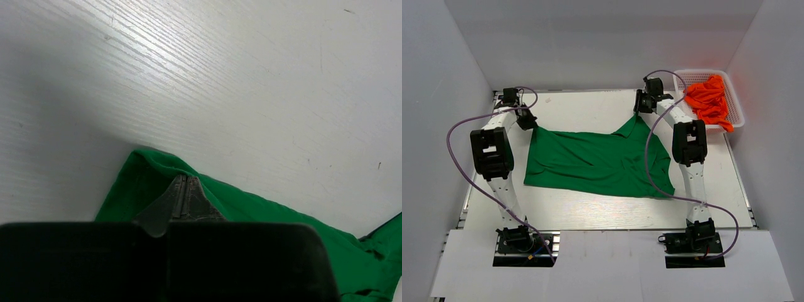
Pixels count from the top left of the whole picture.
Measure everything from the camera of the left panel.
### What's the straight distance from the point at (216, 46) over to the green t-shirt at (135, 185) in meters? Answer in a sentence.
The point at (216, 46) and the green t-shirt at (135, 185) sit about 0.111 m from each other.

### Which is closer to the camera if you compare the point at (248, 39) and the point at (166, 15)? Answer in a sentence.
In this photo, of the point at (248, 39) and the point at (166, 15), the one closer to the camera is the point at (166, 15).

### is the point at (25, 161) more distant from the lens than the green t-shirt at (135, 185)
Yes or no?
no

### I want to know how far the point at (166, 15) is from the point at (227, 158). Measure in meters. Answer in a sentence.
The point at (227, 158) lies at a distance from the point at (166, 15) of about 0.113 m.

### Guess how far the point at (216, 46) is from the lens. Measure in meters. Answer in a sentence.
The z-distance from the camera to the point at (216, 46) is 0.164 m.

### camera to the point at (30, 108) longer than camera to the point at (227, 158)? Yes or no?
no

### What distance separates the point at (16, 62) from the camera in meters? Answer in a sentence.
From the lens, the point at (16, 62) is about 0.126 m away.

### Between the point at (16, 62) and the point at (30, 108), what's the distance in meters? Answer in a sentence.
The segment joining the point at (16, 62) and the point at (30, 108) has a length of 0.024 m.

